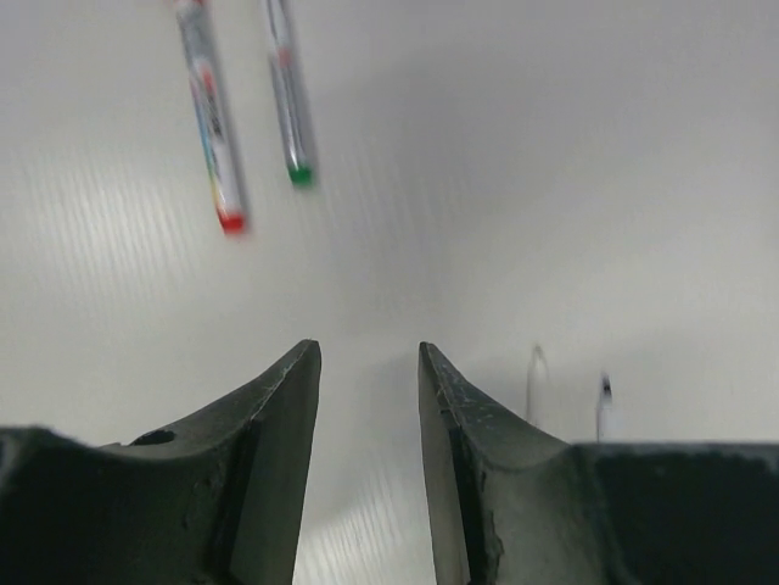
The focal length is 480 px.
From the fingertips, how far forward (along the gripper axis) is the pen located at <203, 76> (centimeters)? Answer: 11.3
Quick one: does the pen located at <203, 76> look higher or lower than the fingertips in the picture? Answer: higher
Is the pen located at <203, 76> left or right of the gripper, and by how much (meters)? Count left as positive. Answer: 0.079
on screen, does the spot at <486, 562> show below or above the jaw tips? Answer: below
